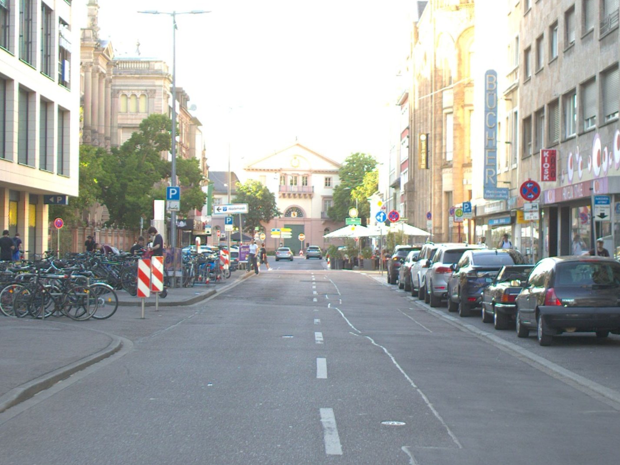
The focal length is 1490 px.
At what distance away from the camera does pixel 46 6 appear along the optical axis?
2623 inches

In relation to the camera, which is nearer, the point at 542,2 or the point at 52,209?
the point at 542,2

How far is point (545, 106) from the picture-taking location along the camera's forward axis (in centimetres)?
6192

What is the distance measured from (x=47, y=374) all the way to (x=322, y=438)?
19.0ft

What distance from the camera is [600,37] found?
50514mm

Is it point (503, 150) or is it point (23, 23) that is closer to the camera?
point (23, 23)

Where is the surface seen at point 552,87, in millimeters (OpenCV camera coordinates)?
(9815, -5826, 60354)

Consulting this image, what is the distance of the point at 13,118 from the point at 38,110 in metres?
4.98

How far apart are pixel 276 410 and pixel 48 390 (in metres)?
2.56

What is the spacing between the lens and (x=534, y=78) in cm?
6521

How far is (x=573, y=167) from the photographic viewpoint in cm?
5455

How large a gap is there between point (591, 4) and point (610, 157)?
6.49 metres

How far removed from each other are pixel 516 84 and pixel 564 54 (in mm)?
14851

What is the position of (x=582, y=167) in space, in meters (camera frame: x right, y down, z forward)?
(9.57, -2.26, 52.42)

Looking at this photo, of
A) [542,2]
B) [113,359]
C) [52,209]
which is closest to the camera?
[113,359]

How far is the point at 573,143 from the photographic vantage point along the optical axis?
179ft

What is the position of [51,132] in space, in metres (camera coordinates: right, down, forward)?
(-11.61, -4.45, 66.80)

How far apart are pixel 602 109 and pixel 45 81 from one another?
26.4m

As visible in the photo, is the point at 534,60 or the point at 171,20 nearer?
the point at 171,20

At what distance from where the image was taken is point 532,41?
219ft

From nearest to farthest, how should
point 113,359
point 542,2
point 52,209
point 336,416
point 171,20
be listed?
point 336,416
point 113,359
point 171,20
point 542,2
point 52,209

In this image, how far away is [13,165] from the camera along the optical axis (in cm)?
5887

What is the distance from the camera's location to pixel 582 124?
54290 mm
